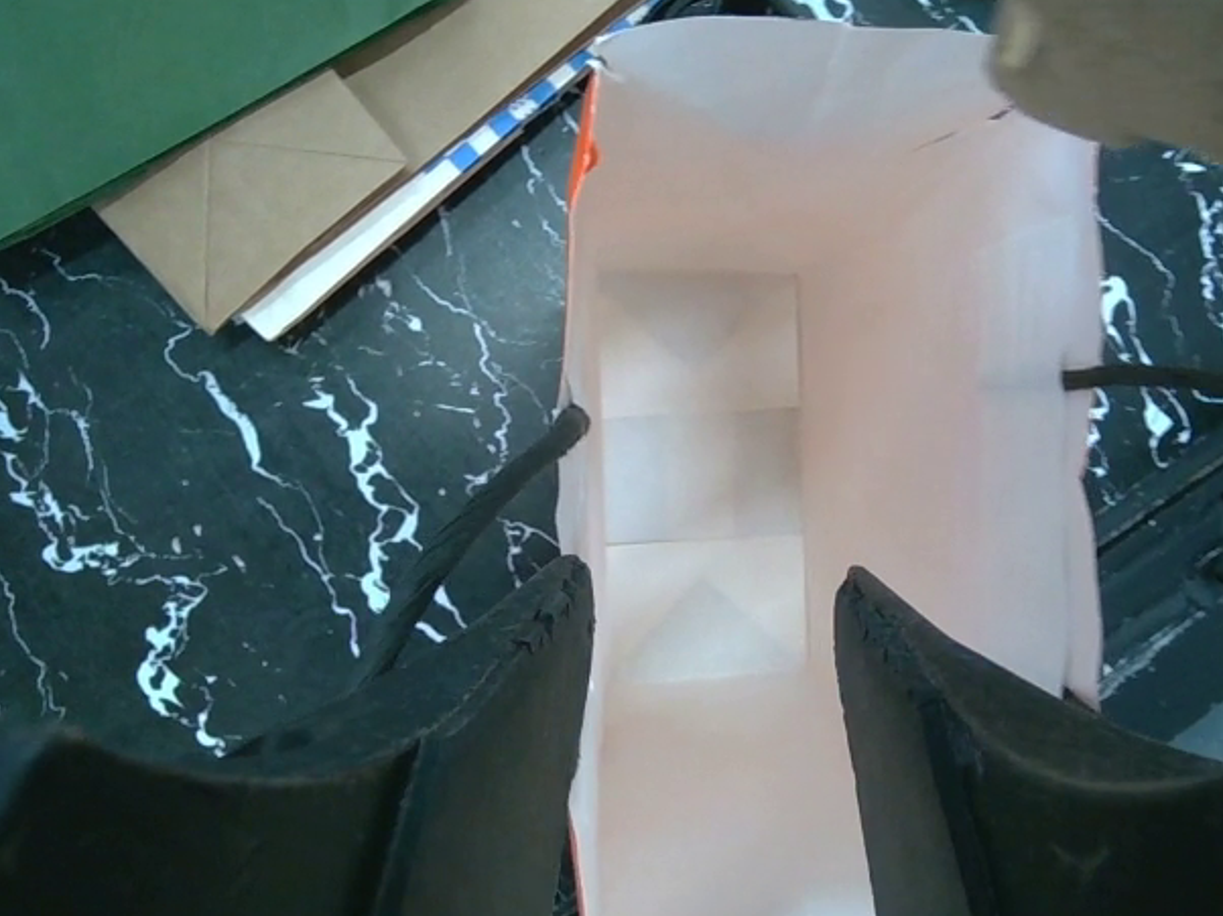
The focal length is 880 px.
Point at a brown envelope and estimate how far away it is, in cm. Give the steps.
Pixel: (326, 153)
Edge pixels: (151, 272), (360, 101)
Size in the image = √((360 − 151)² + (272 − 101)²) = 270 px
True size ≈ 11.6 cm
Distance = focal length × true size / size in the image = 880 × 11.6 / 270 = 37.8 cm
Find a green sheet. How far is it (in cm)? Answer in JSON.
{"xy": [84, 74], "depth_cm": 35.0}
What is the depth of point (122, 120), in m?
0.353
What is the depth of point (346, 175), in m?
0.372
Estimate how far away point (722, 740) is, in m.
0.446
